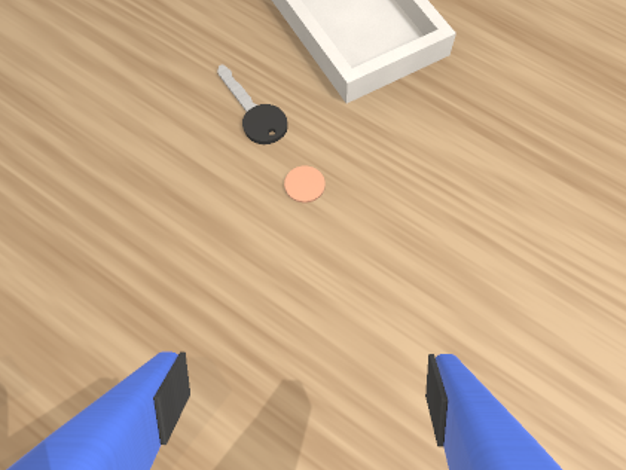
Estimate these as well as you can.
Looking at this photo, what's the depth of the key at (256, 115)?
Answer: The key at (256, 115) sits about 0.275 metres away.
Looking at this photo, what's the depth of the surface at (433, 198)?
Answer: The surface at (433, 198) sits about 0.256 metres away.
Looking at this photo, what's the depth of the surface at (501, 45)?
Answer: The surface at (501, 45) sits about 0.297 metres away.
Looking at this photo, what's the depth of the coin at (304, 183)?
Answer: The coin at (304, 183) sits about 0.258 metres away.
Looking at this photo, what's the depth of the tray at (350, 5)?
Answer: The tray at (350, 5) sits about 0.306 metres away.
